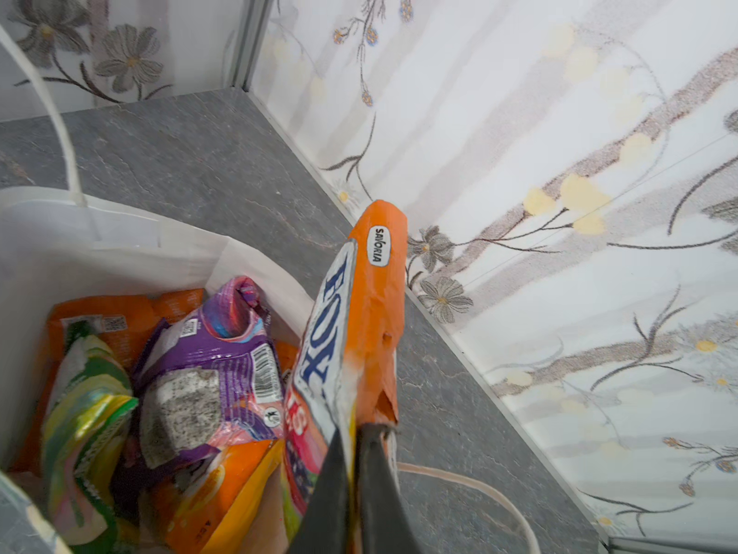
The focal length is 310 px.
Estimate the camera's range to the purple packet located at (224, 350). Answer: The depth is 21.7 cm.
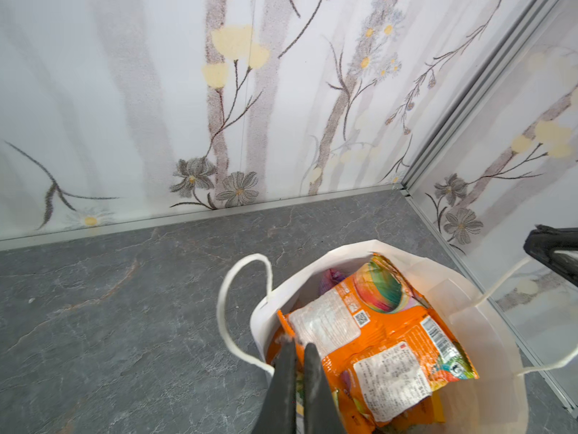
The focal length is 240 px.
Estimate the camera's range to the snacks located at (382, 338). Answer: The depth is 22.1 cm.
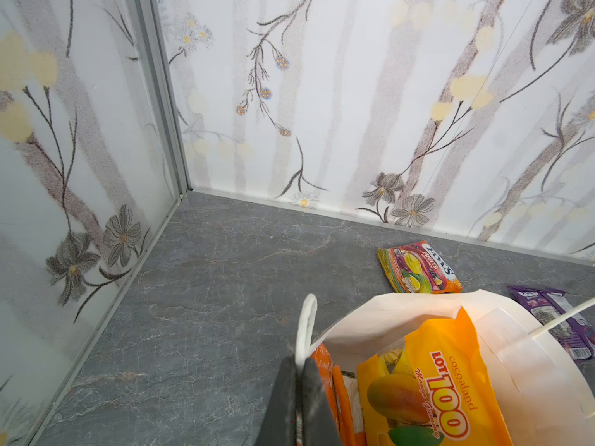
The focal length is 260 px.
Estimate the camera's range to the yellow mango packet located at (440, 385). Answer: The depth is 24.2 cm.
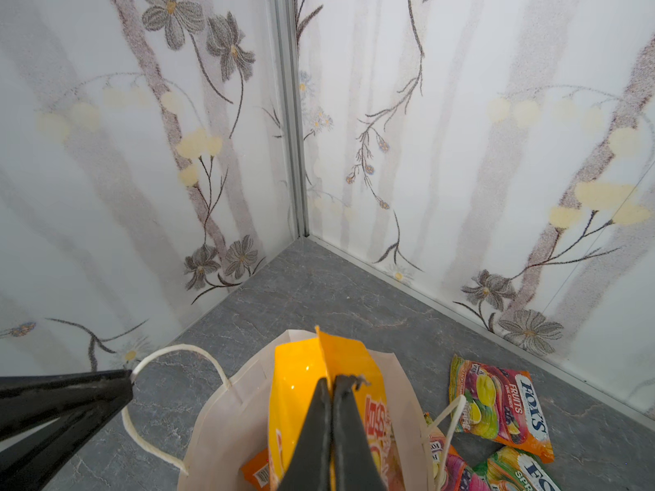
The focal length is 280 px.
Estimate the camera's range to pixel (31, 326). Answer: The depth is 40.4 cm.
